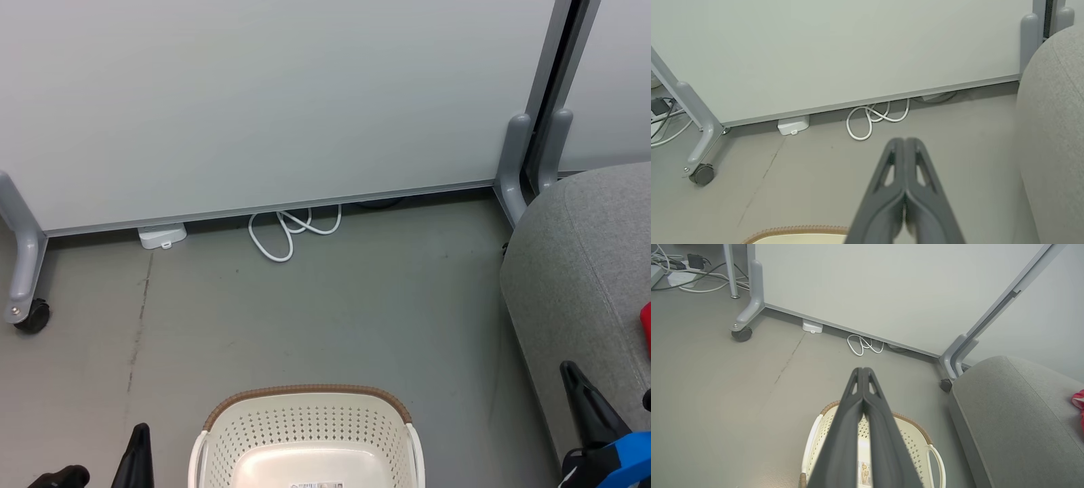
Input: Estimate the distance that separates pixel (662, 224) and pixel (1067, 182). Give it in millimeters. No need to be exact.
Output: 976 millimeters
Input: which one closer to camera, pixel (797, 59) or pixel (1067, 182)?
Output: pixel (1067, 182)
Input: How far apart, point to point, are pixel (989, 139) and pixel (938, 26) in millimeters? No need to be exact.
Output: 310 millimeters
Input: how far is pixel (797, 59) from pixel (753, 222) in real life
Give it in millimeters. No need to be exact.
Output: 428 millimeters
